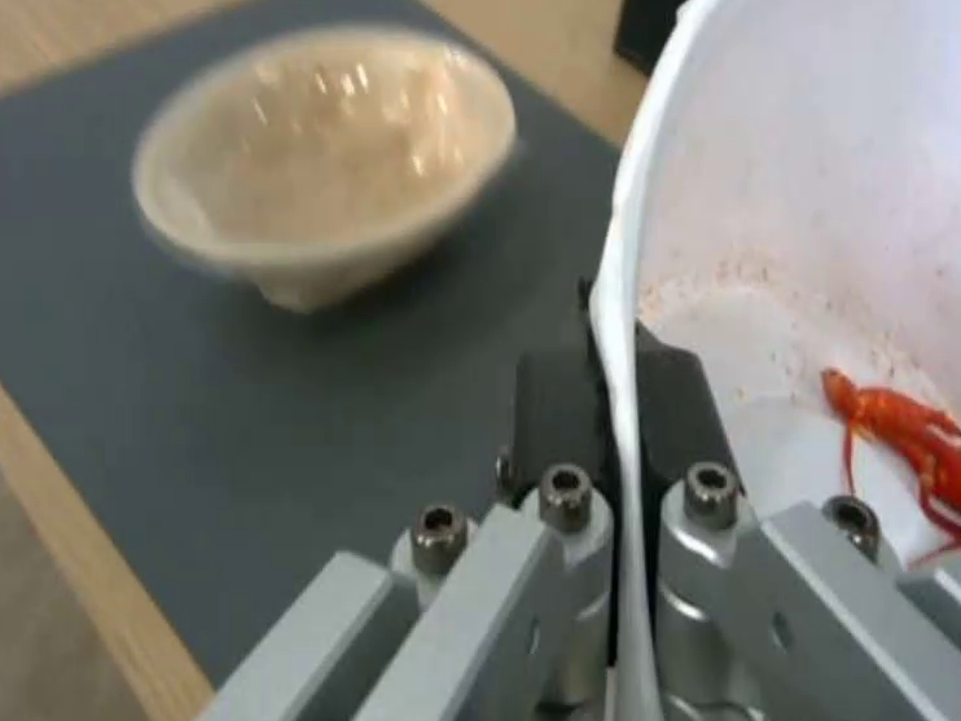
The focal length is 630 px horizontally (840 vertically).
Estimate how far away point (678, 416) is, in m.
0.110
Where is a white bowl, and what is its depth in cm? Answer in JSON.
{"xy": [321, 155], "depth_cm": 40.7}
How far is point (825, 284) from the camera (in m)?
0.219
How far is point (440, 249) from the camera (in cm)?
42.2
